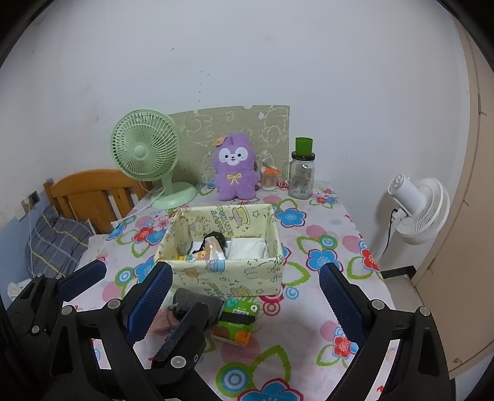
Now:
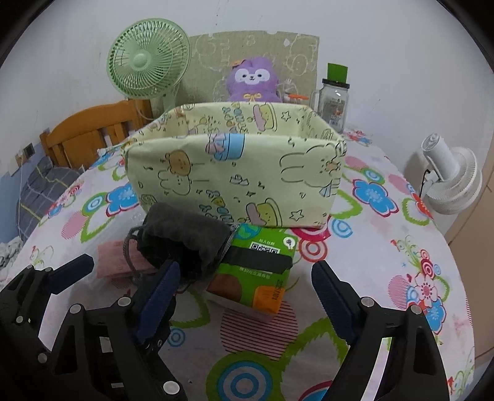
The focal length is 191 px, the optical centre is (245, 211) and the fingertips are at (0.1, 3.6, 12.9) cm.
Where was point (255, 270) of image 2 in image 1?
[236, 323]
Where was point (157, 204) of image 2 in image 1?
[181, 289]
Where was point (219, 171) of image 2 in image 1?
[213, 275]
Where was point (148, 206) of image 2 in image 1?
[175, 289]
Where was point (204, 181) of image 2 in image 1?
[206, 279]
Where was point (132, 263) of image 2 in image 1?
[170, 322]
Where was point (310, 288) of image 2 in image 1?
[268, 330]
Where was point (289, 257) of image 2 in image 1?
[253, 316]
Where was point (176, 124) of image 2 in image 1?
[179, 224]
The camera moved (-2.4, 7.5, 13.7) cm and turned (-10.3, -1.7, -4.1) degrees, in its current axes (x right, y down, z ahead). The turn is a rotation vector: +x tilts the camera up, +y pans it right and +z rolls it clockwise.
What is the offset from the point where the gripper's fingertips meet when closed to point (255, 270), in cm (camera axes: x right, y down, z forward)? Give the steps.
Match in image 1: (236, 323)
Lens distortion: too large to triangulate
Estimated depth ≈ 13.3 cm
Right of the camera ≈ 0.7 cm
Down from the camera ≈ 4.3 cm
Offset = (right, down, depth) − fingertips = (0.7, 4.3, 13.3) − (0.1, 3.6, 12.9) = (0.6, 0.7, 0.4) cm
Between the fingers? yes
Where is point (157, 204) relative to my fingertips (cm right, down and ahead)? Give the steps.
Match in image 1: (181, 289)
Lens distortion: too large to triangulate
Estimated depth ≈ 16.5 cm
Right of the camera ≈ -8.2 cm
Down from the camera ≈ -0.6 cm
Offset = (right, down, depth) − fingertips = (-8.2, -0.6, 16.5) − (0.1, 3.6, 12.9) = (-8.3, -4.2, 3.6) cm
Between the fingers? no
